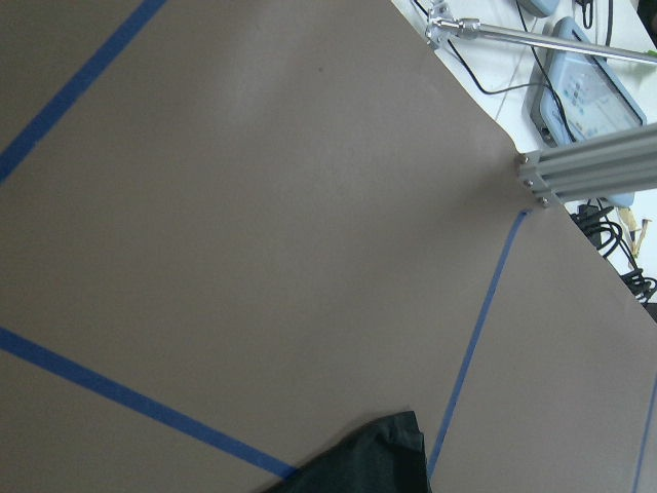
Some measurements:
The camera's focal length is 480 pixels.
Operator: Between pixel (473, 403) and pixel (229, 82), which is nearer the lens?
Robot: Pixel (229, 82).
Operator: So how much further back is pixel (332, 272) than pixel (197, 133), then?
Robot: Around 5.3cm.
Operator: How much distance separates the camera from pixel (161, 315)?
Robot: Around 30.4cm.
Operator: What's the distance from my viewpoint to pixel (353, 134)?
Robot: Around 40.6cm.
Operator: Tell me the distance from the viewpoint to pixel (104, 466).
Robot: Around 27.8cm.
